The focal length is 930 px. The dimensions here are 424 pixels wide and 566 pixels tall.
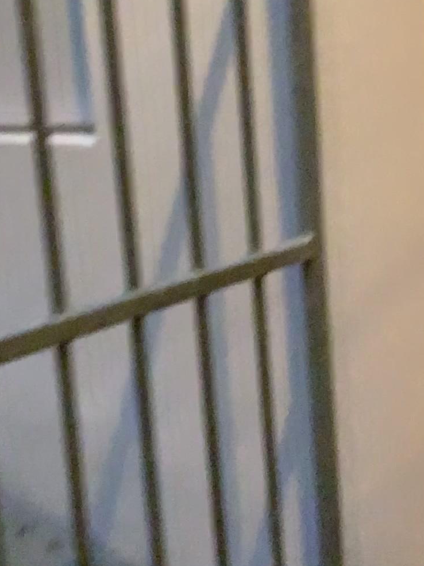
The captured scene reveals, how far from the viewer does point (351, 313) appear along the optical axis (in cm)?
158

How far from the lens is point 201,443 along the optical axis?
1.93 meters

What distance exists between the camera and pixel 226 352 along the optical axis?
178 centimetres

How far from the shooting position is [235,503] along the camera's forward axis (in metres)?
1.83

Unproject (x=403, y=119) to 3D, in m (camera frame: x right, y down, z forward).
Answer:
(0.29, -0.25, 1.42)

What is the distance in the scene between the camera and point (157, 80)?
1.80m

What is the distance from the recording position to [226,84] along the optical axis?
167cm

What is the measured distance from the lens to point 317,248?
1.60 meters

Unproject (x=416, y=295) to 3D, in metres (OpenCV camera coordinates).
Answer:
(0.32, 0.02, 1.47)

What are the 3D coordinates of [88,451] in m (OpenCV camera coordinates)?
(-0.26, 0.36, 2.00)

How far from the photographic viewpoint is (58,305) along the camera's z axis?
2.21m

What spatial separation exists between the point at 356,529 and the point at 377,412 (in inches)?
9.4

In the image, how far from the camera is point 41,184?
2.13 metres
